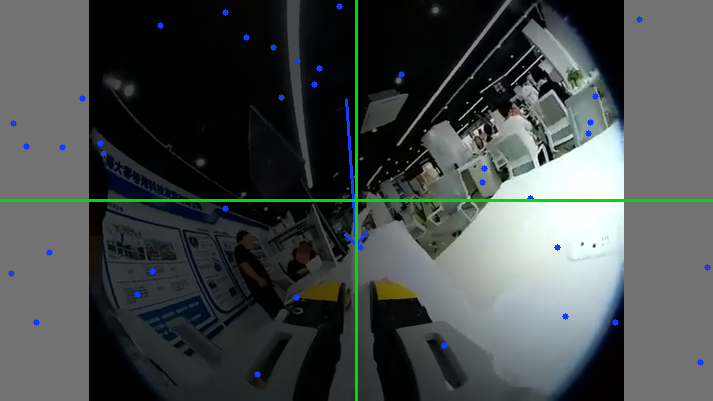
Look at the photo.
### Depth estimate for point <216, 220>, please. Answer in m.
2.27 meters.

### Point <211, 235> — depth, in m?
1.92 meters.

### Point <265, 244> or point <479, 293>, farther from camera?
Point <265, 244>.

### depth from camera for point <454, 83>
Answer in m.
3.50 meters.

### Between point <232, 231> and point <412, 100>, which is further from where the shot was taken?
Point <412, 100>.

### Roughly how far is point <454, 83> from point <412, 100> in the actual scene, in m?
1.58 meters.

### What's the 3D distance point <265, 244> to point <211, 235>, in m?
2.36 meters.

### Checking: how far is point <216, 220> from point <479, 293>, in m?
3.31 meters.

